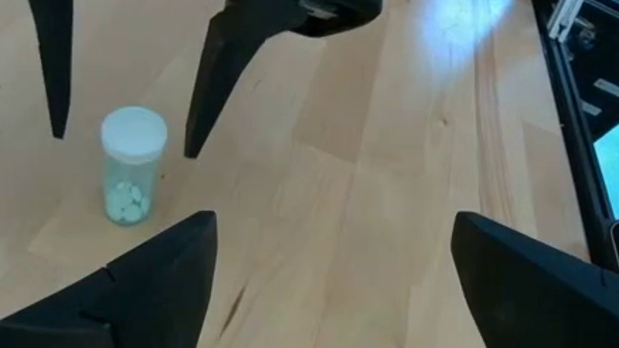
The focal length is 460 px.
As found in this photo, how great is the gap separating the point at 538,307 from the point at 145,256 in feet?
0.218

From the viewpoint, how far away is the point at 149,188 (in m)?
0.209

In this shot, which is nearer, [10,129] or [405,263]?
[10,129]

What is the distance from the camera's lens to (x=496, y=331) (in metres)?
0.089

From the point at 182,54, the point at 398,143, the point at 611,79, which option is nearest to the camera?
the point at 182,54

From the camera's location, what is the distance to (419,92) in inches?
15.15

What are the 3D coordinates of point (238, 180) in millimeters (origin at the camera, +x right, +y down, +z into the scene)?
(-41, 4, 265)

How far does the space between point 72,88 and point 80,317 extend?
24.0cm

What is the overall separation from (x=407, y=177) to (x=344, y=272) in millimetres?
94

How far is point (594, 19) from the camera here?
2.025 feet

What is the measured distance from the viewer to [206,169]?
0.859ft

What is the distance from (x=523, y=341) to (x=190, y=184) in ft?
0.661

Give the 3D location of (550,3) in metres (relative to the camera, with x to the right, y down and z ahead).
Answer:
(0.308, -0.219, 0.590)

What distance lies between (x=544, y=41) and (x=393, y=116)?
0.311 metres

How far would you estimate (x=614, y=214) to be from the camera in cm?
37.2

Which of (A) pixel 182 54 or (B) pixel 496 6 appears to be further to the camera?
(B) pixel 496 6

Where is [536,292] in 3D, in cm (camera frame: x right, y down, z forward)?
(3.7, 1.9, 7.6)

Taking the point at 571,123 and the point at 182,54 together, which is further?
the point at 571,123

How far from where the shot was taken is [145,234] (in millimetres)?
226

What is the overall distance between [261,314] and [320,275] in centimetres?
4.1

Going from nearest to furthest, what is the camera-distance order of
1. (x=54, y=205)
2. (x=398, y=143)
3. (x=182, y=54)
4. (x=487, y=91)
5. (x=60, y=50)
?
(x=60, y=50) < (x=54, y=205) < (x=182, y=54) < (x=398, y=143) < (x=487, y=91)

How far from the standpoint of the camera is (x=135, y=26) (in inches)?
12.26

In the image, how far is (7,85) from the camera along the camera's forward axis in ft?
0.809
